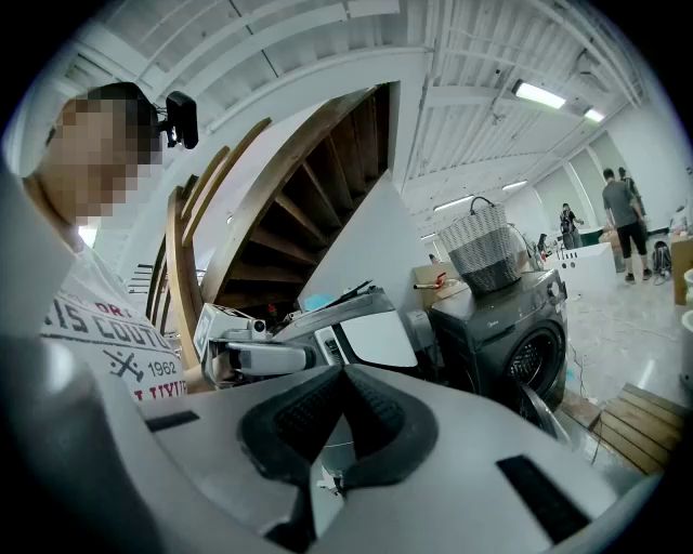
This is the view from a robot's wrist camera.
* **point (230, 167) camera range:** 0.77 m
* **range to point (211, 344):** 0.16 m
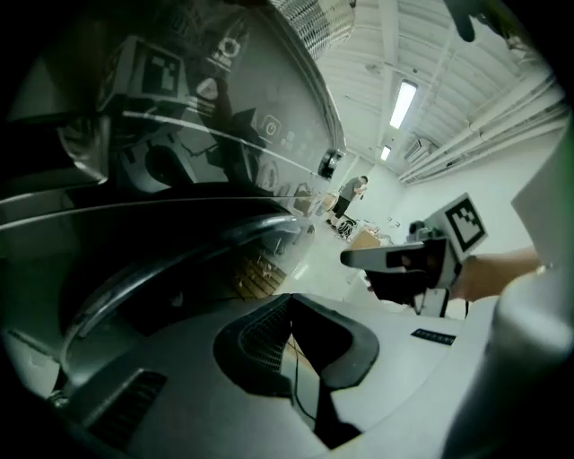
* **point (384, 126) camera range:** 2.09 m
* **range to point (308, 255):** 1.89 m
